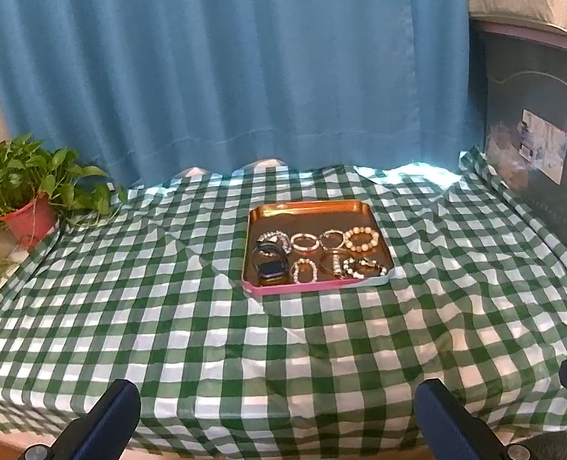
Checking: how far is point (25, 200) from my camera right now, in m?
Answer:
About 0.661 m.
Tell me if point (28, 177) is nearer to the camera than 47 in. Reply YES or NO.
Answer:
YES.
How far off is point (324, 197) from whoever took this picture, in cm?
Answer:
About 77.1 cm.
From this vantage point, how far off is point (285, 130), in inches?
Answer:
About 32.6 in.
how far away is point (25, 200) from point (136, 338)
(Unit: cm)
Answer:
About 51.8 cm.
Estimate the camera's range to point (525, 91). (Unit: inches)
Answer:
About 21.7 in.
